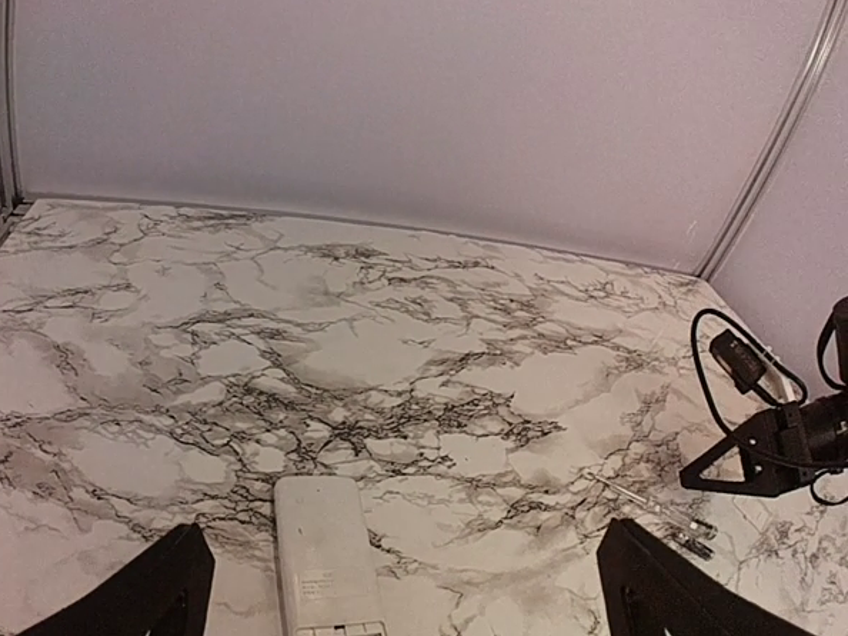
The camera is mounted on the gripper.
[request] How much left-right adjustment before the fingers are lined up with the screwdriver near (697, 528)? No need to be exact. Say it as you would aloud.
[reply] twenty-six centimetres right
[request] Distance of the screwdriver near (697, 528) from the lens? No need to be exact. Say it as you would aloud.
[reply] thirty-four centimetres
